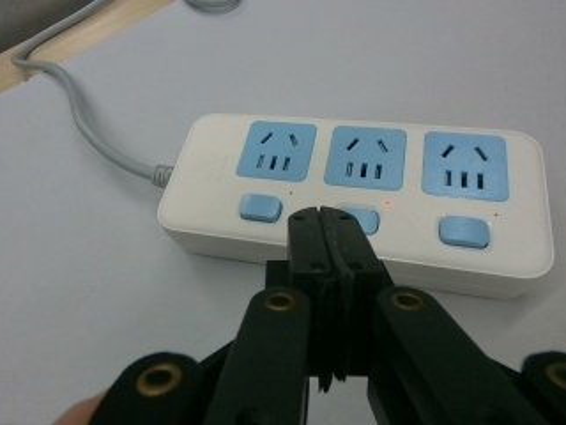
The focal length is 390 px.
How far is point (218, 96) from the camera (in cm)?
25.2
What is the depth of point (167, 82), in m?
0.267
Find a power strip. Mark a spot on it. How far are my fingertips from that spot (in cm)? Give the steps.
Where the fingertips would meet: at (321, 238), depth ~ 11.4 cm
Power strip: at (441, 186), depth ~ 16.2 cm
Ahead = object depth - fingertip depth = 16.2 - 11.4 = 4.8 cm
Right of the fingertips ~ 5.5 cm
Down from the fingertips ~ -1.8 cm
Distance = sqrt(ahead**2 + right**2 + down**2) = sqrt(4.8**2 + 5.5**2 + (-1.8)**2) = 7.5 cm
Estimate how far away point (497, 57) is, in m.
0.234
